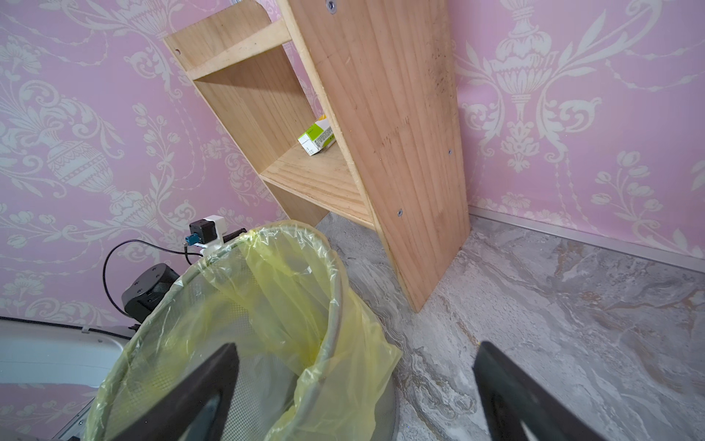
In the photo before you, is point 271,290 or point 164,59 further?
point 164,59

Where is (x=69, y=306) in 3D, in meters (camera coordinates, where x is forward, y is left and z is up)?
(0.532, 0.611, -0.181)

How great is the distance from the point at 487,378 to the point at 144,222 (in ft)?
2.432

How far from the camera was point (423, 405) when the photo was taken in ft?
1.154

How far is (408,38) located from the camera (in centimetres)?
25.5

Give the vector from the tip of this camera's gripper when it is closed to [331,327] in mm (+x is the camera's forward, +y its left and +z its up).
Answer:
(86, 16, -25)

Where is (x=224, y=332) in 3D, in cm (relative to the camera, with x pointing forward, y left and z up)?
(31.3, 16.3, -13.6)

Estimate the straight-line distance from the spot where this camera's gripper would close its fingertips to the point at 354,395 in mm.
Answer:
99

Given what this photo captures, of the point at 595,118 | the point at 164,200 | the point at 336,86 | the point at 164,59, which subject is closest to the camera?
the point at 336,86

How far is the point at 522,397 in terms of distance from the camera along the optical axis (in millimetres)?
70

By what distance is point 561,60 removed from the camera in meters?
0.315

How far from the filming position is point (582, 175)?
1.265 feet

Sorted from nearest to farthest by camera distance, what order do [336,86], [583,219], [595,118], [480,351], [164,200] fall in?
[480,351]
[336,86]
[595,118]
[583,219]
[164,200]

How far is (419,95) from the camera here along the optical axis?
0.290 metres

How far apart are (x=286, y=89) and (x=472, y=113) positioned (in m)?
0.400

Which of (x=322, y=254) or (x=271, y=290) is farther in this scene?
(x=271, y=290)

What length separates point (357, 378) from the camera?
0.589ft

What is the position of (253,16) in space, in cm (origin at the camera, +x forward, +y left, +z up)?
(48.8, 19.6, 36.9)

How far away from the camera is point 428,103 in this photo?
305 millimetres

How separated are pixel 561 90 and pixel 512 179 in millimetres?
164

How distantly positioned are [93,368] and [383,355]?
384 mm

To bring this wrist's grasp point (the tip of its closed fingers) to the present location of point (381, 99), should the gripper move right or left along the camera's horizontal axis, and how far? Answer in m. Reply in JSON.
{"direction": "right", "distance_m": 0.029}

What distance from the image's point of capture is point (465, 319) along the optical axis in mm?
406

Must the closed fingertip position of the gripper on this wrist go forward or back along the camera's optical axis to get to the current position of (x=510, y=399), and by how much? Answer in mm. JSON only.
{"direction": "back", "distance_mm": 20}

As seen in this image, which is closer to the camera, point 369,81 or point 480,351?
point 480,351

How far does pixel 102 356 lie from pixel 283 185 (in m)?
0.346
